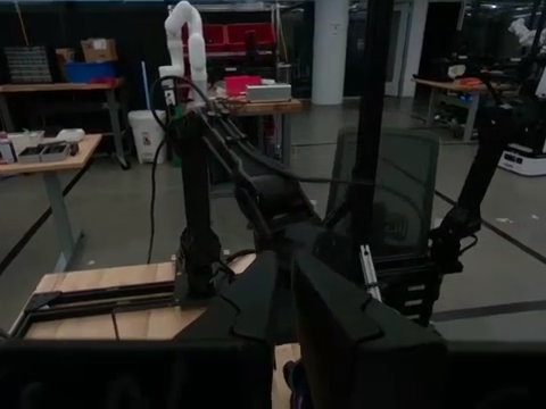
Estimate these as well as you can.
- am i right that the point at <39, 207> is further from camera than the point at <57, 322>
(Y/N)
- Y.
- depth from camera for the point at <453, 293>
Tell me briefly.
- Maybe 2.24 m.
- I'm wondering how far the point at <143, 275> is from the point at <265, 211>. Tell me briefly.
- 0.58 m
- Need the camera-distance difference: the point at <545, 68> minus the point at <143, 275>. Tell me briefly.
- I'd say 2.84 m.
- The point at <101, 38> is how far from the camera? Tell me briefly.
- The point at <101, 38> sits about 4.40 m away.
- How far is the point at <265, 211> from where the picture was taken? Tell me briefly.
- I'd say 0.45 m.
- What's the distance between the point at <57, 322> and the point at <545, 68>? Tell me briefly.
- Straight line: 4.64 m.
